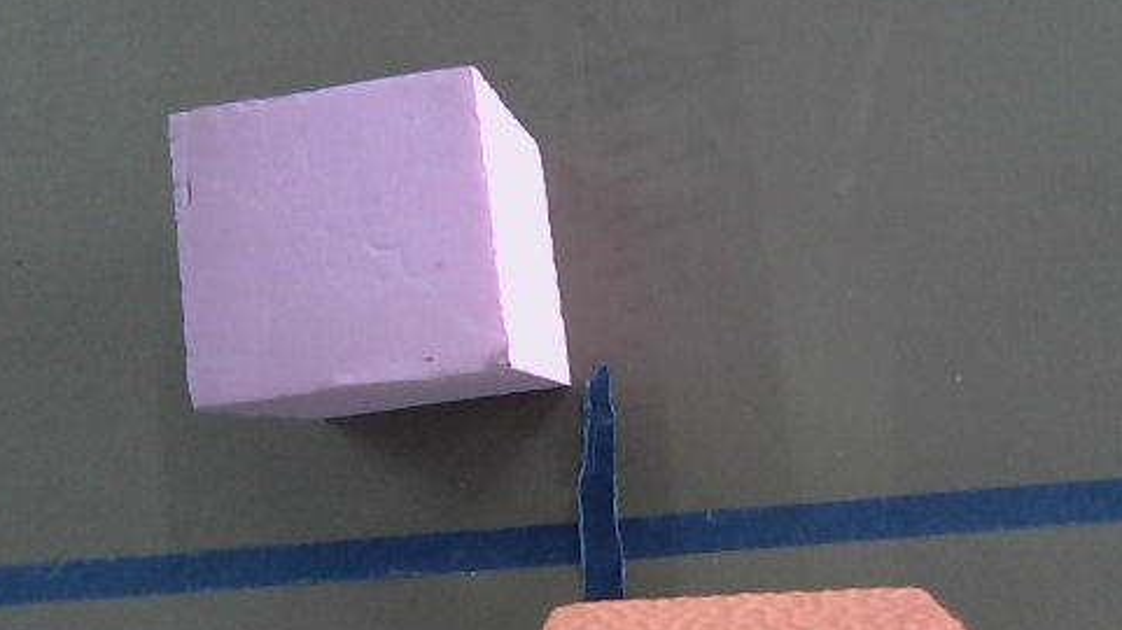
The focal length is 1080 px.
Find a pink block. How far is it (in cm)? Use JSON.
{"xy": [365, 222], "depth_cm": 20.8}
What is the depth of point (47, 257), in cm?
27.4
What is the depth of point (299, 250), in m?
0.208
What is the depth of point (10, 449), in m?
0.267
